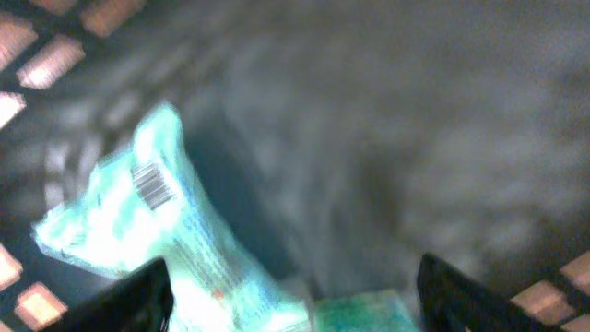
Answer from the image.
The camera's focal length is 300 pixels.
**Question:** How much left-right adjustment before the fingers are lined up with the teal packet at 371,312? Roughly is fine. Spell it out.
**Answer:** Five centimetres to the right

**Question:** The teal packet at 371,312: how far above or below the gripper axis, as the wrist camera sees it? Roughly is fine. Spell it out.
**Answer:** Eight centimetres down

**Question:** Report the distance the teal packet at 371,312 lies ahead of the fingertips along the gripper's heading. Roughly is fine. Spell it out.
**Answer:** Five centimetres

